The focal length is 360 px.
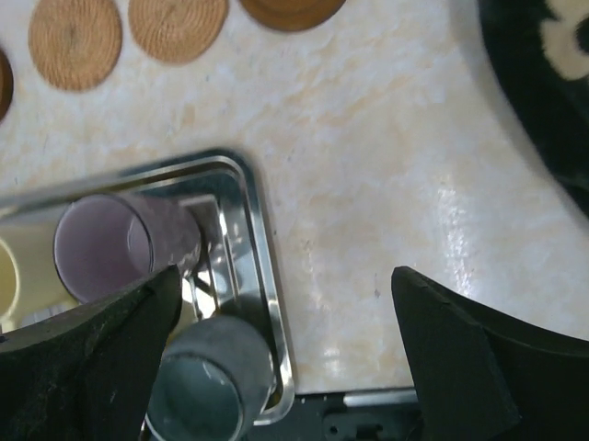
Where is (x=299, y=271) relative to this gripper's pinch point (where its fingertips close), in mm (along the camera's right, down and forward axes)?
(8, 23, 178)

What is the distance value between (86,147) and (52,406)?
0.356 meters

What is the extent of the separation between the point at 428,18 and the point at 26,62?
39.7cm

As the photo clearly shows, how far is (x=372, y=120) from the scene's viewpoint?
0.996 ft

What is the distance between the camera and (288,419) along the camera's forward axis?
0.335m

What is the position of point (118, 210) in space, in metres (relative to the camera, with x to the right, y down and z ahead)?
(-0.147, -0.011, 0.299)

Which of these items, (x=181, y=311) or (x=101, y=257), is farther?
(x=181, y=311)

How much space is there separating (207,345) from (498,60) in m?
0.290

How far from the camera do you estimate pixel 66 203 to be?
0.373 meters

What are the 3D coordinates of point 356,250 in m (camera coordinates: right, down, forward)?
(0.054, 0.023, 0.315)

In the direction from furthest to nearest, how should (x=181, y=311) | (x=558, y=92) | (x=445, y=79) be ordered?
(x=181, y=311)
(x=445, y=79)
(x=558, y=92)

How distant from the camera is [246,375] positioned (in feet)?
0.863

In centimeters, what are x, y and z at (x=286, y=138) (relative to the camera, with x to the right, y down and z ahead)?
(-0.7, -7.6, 32.0)

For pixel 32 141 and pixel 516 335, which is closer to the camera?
pixel 516 335

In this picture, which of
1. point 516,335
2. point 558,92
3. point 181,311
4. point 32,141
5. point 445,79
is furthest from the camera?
point 32,141

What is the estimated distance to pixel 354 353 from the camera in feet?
1.055

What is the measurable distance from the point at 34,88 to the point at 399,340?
1.447 ft

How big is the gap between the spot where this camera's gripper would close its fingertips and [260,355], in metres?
0.165

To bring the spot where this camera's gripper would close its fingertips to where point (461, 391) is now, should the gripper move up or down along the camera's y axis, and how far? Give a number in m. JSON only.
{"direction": "down", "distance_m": 0.023}

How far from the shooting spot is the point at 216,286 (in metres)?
0.344

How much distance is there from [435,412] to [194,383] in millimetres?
209

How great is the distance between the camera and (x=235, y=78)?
32.6 centimetres

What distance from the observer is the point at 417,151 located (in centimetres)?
29.8

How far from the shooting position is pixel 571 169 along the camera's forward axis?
24.5 centimetres

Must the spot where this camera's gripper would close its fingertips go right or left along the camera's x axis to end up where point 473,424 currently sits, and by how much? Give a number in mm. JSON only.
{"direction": "right", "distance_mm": 47}

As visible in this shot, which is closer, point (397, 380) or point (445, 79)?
point (445, 79)

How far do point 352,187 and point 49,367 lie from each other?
26.7 cm
